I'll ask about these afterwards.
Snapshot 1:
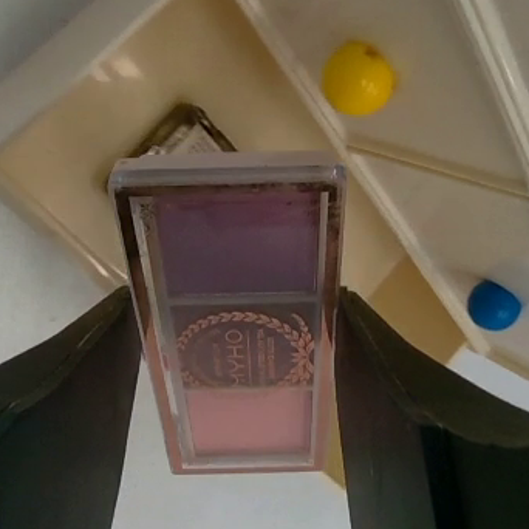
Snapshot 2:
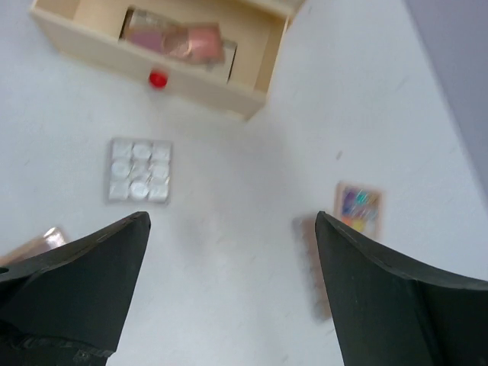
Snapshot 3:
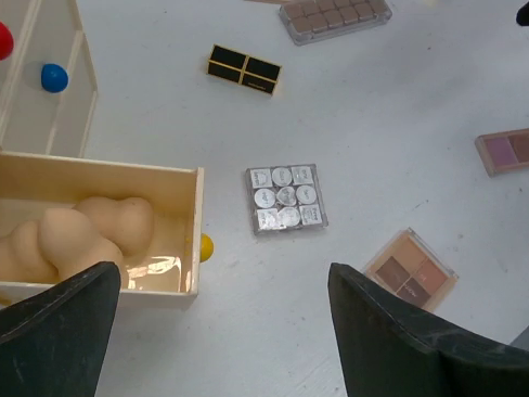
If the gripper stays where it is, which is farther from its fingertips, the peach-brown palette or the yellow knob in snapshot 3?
The peach-brown palette.
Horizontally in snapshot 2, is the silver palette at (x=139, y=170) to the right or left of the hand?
Left.
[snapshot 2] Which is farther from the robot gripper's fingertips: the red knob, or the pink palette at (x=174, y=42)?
The pink palette.
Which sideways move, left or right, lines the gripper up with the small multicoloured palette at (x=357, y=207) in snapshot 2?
Right.
